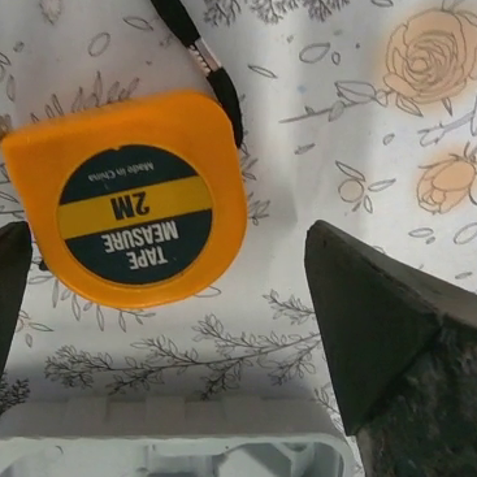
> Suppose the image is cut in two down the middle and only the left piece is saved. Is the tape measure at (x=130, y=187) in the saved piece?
yes
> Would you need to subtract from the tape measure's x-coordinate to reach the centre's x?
no
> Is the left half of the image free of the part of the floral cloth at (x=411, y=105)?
yes
